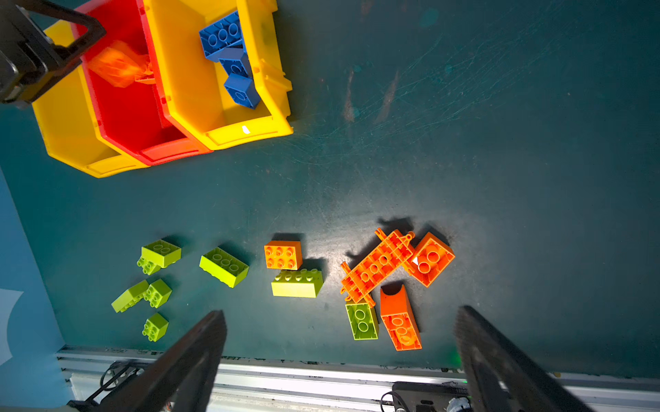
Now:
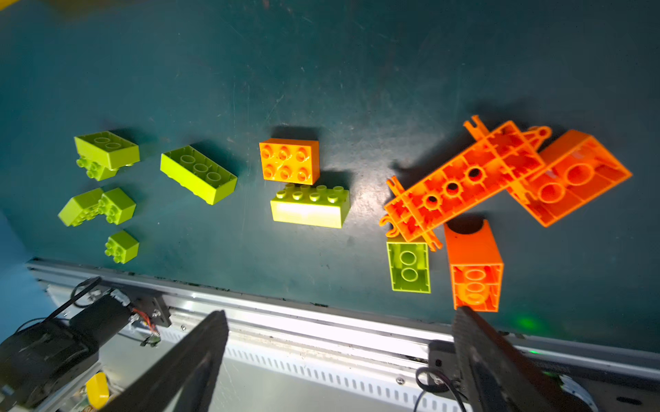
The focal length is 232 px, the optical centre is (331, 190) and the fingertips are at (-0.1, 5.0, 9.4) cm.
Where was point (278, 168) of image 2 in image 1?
[276, 260]
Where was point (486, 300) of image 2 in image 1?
[414, 341]
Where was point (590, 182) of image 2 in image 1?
[439, 260]
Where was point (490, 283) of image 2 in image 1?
[408, 327]
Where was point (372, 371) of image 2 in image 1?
out of view
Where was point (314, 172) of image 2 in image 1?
[297, 262]
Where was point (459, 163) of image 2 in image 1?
[376, 253]
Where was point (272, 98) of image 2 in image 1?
[271, 217]
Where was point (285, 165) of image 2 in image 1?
[280, 258]
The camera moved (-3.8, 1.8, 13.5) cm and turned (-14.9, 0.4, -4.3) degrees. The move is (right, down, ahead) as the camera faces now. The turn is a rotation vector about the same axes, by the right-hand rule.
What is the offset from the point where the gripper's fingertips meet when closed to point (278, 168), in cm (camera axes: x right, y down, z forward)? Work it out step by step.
Match in image 1: (276, 260)
Lens distortion: small, but non-square pixels can throw off triangulation
Estimated depth ≈ 20.1 cm
Right of the camera = (x - centre x) * depth / focal length = (278 - 331) * 20.1 / 232 = -4.6 cm
Down from the camera = (y - centre y) * depth / focal length = (168 - 190) * 20.1 / 232 = -1.9 cm
Offset = (right, down, depth) - fingertips = (-4.6, -1.9, 20.1) - (-0.1, 5.0, 9.4) = (-4.5, -6.9, 10.7) cm
Between the fingers? no
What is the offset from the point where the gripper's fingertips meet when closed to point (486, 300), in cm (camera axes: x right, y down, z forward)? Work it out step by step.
Match in image 1: (414, 341)
Lens distortion: small
With the camera's turn undone = (414, 341) rotated by (14.9, -0.4, 4.3) degrees = (394, 271)
Shift in x = 394 - 486 = -92 px
Pixels from centre = 394 - 331 = 63 px
Depth = (focal length * move right - pixels from centre * move ahead) / shift = (232 * (-3.8) - 63 * 13.5) / (-92) = (-881.6 - 850.5) / (-92) = -1732.1 / (-92) = 18.8 cm
Right of the camera ≈ 12.6 cm
Down from the camera ≈ 8.4 cm
Offset = (right, down, depth) - fingertips = (12.6, 8.4, 18.8) - (-0.1, 5.0, 9.4) = (12.7, 3.4, 9.4) cm
Between the fingers? no
